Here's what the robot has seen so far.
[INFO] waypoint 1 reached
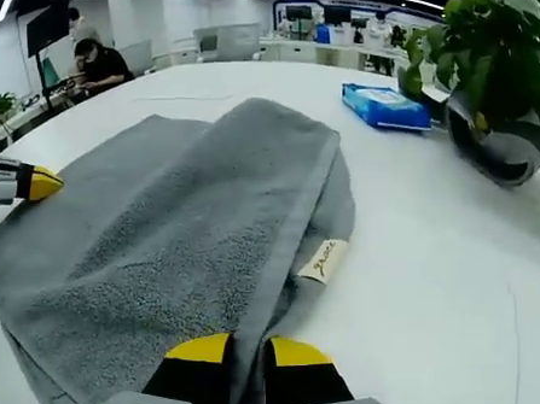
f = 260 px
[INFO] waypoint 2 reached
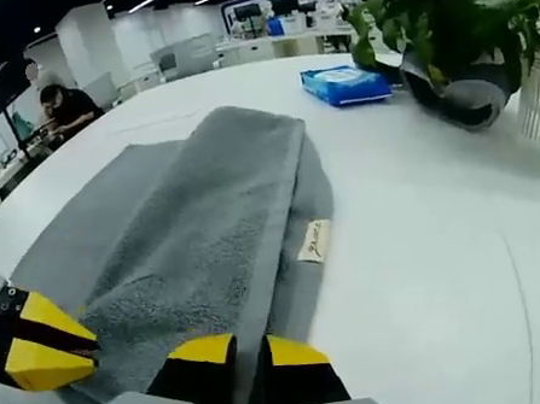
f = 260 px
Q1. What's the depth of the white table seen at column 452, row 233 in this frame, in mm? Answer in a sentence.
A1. The camera is separated from the white table seen at column 452, row 233 by 152 mm.

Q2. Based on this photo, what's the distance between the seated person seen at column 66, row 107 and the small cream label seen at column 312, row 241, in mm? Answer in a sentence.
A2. The distance of the seated person seen at column 66, row 107 from the small cream label seen at column 312, row 241 is about 2390 mm.

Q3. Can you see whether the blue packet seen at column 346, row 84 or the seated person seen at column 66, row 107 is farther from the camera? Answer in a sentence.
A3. Between the blue packet seen at column 346, row 84 and the seated person seen at column 66, row 107, the more distant from the lens is the seated person.

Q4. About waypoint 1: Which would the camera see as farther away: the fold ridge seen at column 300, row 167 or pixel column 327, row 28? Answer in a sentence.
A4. Between the fold ridge seen at column 300, row 167 and pixel column 327, row 28, the one lying at greater depth is pixel column 327, row 28.

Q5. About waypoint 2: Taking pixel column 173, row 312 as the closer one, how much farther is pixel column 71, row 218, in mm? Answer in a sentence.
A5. Depth-wise, pixel column 71, row 218 exceeds pixel column 173, row 312 by 124 mm.

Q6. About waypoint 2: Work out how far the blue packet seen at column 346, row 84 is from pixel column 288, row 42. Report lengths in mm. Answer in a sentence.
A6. Pixel column 288, row 42 lies at a distance from the blue packet seen at column 346, row 84 of about 2934 mm.

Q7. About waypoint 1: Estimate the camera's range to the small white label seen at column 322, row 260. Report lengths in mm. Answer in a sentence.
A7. Looking through the camera, the small white label seen at column 322, row 260 is about 138 mm away.

